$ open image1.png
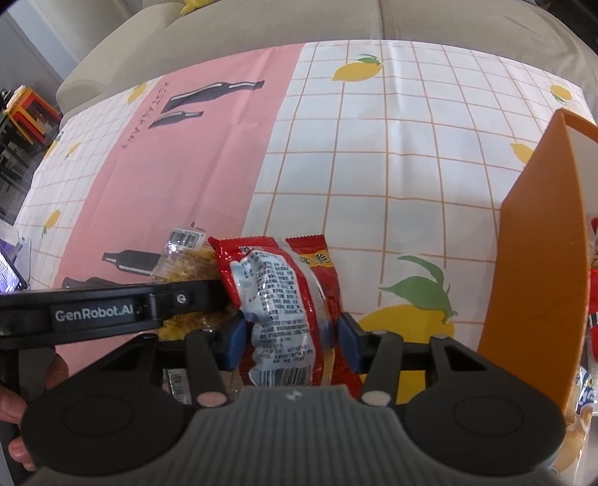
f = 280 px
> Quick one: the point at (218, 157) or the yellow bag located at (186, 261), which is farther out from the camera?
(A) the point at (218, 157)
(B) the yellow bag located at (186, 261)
A
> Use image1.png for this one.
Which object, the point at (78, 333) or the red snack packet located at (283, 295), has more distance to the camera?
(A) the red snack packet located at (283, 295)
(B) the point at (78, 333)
A
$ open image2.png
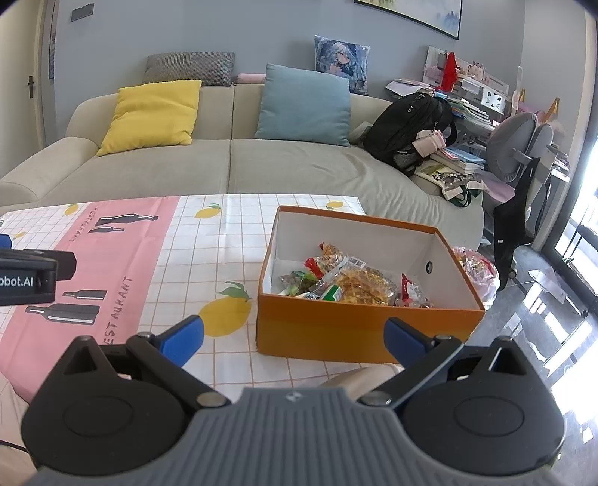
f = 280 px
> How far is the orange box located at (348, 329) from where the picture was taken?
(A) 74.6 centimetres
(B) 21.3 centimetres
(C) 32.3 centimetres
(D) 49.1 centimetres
C
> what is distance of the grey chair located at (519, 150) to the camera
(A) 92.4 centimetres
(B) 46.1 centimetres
A
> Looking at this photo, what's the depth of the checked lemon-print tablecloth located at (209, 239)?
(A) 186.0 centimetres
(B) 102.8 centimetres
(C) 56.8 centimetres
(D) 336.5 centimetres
C
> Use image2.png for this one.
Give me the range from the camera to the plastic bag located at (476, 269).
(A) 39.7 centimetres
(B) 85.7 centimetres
B
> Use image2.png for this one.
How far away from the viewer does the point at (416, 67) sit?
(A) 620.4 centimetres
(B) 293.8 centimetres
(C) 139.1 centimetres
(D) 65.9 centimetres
C
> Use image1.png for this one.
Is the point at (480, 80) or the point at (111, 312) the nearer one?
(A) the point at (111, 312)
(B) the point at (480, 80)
A
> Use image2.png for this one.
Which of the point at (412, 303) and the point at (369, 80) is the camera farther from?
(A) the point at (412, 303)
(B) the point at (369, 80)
B
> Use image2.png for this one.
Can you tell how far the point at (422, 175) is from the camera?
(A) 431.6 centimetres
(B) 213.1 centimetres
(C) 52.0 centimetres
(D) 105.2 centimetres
D
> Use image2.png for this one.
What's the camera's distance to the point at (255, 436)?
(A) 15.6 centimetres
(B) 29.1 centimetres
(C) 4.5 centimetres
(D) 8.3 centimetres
C
